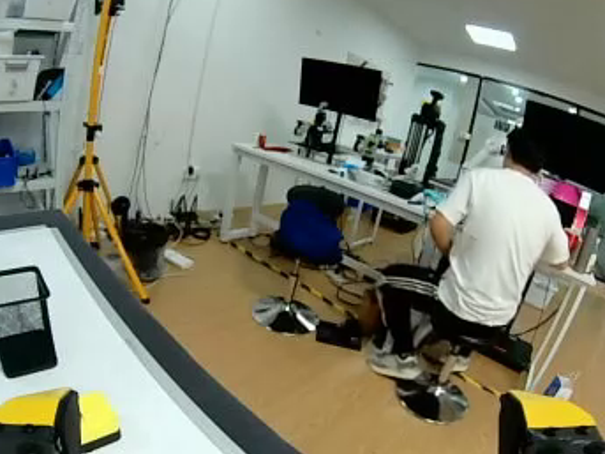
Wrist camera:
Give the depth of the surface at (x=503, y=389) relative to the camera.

165.7 centimeters

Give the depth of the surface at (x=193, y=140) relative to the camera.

295.5 centimeters

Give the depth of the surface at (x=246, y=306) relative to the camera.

203.5 centimeters

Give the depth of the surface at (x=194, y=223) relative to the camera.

292.5 centimeters

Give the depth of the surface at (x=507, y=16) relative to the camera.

304.5 centimeters

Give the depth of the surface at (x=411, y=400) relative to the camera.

147.6 centimeters

